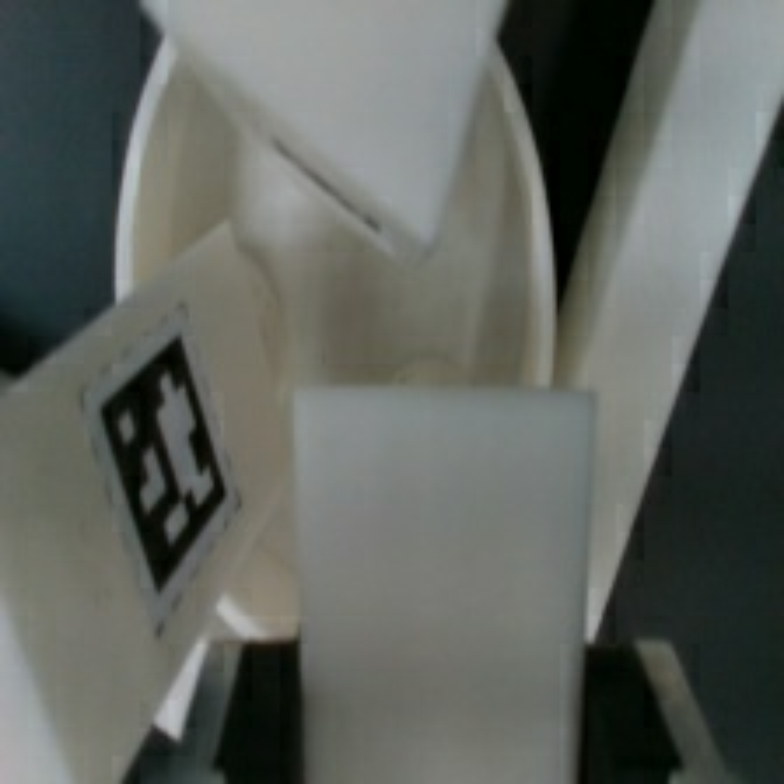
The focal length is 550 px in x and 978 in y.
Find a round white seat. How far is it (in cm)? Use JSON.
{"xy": [330, 295], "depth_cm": 14.4}
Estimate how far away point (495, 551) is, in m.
0.07
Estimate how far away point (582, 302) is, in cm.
12.8
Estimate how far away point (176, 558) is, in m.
0.10
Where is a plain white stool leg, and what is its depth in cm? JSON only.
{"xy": [439, 561], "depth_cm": 7.4}
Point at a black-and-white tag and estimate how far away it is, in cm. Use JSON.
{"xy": [159, 449], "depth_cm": 9.8}
